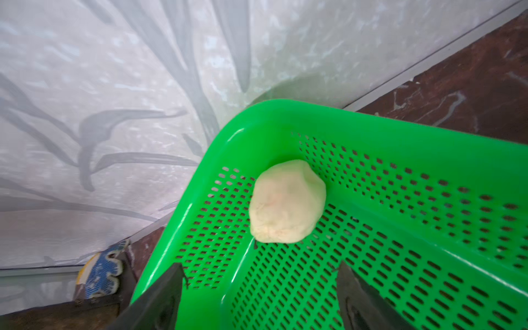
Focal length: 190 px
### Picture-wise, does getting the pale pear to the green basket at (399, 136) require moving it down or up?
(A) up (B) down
(A) up

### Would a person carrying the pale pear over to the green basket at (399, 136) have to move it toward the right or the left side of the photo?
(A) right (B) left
(A) right

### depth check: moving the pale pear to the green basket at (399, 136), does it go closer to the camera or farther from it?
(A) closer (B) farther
(A) closer

